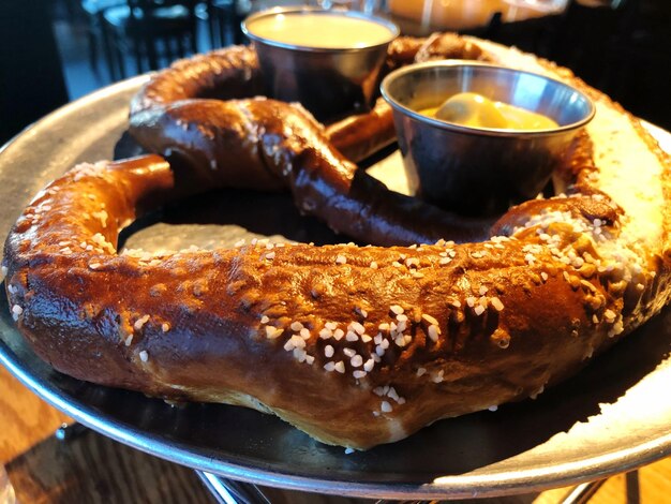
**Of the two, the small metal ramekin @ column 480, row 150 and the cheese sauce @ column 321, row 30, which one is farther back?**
The cheese sauce.

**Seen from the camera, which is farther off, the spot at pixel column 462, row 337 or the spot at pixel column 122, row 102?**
The spot at pixel column 122, row 102.

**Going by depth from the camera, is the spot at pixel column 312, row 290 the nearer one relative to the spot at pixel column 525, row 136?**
Yep.

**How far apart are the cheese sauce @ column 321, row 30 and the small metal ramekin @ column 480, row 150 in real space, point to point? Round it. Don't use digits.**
Eleven centimetres.

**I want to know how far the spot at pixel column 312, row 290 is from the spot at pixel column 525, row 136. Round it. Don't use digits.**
Nine centimetres.

